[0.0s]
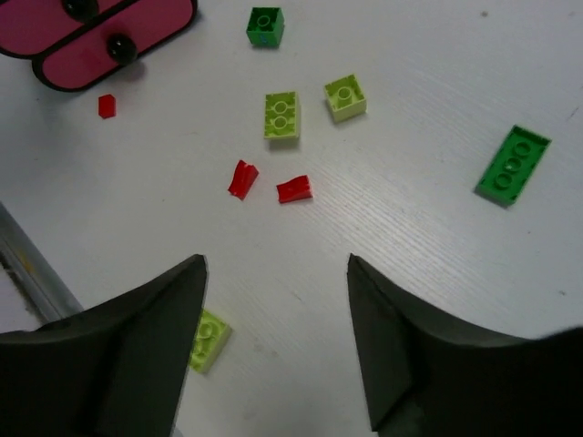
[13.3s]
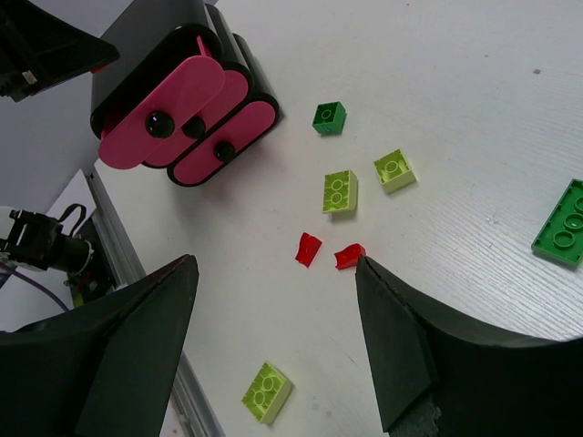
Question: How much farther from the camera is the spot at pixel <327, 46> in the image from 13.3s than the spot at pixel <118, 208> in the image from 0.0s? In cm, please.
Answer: 14.6 cm

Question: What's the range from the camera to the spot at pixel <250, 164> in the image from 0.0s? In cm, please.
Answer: About 35.7 cm

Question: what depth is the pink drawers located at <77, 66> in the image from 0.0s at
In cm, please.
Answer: About 39.1 cm

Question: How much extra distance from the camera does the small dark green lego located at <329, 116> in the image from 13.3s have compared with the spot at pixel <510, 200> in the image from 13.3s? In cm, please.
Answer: About 13.0 cm

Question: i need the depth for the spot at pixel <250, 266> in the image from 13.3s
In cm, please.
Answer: About 44.3 cm

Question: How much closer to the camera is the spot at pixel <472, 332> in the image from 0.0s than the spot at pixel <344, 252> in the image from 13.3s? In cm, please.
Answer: 29.4 cm

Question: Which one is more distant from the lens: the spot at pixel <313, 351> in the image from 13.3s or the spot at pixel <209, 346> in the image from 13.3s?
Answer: The spot at pixel <209, 346> in the image from 13.3s

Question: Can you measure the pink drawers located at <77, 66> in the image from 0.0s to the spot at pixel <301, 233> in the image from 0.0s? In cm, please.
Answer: About 31.3 cm

